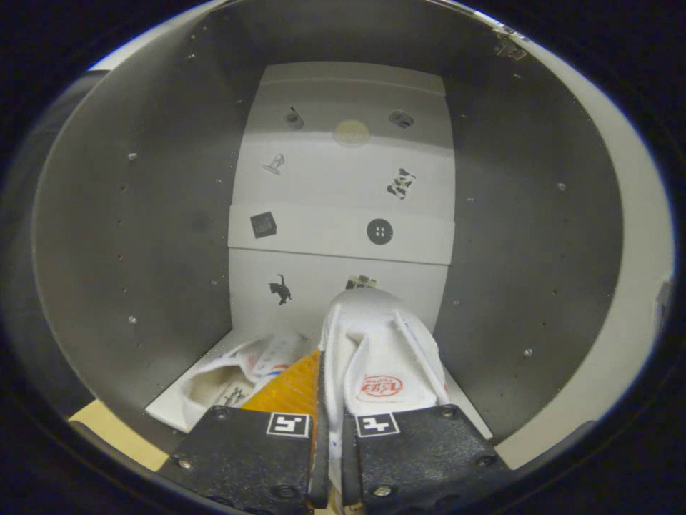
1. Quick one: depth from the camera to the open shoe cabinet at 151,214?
Maybe 162 millimetres.
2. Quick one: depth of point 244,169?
Maybe 326 millimetres.
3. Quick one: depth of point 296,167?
Maybe 329 millimetres.
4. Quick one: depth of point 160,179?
Maybe 165 millimetres.
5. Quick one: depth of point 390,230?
Maybe 337 millimetres.
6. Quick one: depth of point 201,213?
Maybe 253 millimetres.
